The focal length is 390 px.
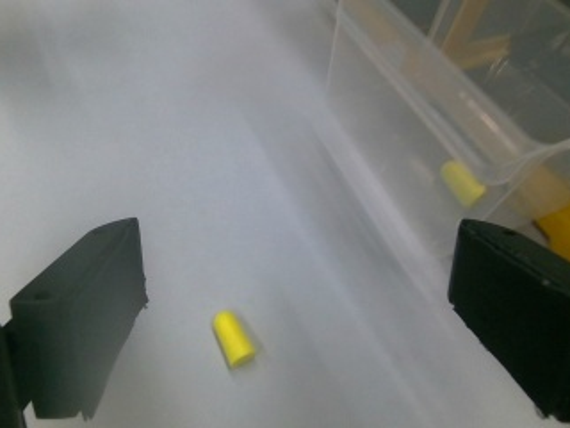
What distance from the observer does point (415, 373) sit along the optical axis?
0.18m

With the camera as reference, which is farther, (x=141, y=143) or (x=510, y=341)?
(x=141, y=143)

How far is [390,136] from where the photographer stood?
18.8 centimetres

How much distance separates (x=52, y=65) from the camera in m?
0.27

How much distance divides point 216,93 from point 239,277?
13.5cm

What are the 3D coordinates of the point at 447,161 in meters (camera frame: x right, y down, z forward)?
(0.061, -0.020, 0.149)

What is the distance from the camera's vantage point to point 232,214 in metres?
0.21

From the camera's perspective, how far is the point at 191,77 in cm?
26.9

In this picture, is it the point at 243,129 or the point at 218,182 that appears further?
the point at 243,129

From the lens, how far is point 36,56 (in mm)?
271

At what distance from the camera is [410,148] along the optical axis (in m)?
0.17

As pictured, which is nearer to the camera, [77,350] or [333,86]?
[77,350]

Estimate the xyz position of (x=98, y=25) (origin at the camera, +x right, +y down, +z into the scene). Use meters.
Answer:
(-0.146, -0.148, 0.293)

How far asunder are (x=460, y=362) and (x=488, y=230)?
0.12 meters

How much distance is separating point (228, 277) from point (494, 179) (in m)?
0.13

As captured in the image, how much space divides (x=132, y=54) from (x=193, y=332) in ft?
0.69

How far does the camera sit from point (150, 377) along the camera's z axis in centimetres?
17.0
